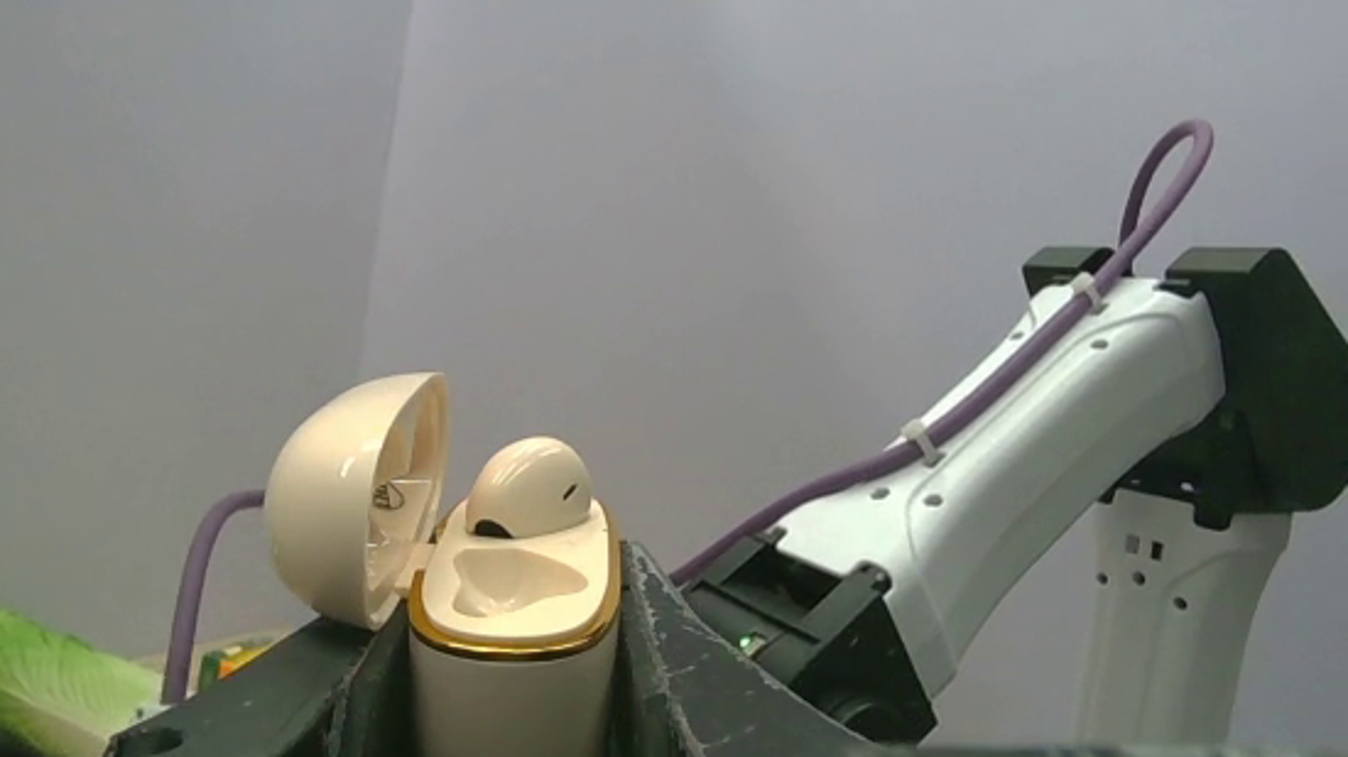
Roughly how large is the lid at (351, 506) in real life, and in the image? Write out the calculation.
Real span ~ 2.9 cm
Edges: (324, 614), (383, 379)
Span in pixels = sqrt((383 - 324)**2 + (614 - 379)**2) = 242 px
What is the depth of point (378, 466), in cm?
10.4
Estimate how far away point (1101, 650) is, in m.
0.412
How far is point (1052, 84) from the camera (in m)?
0.722
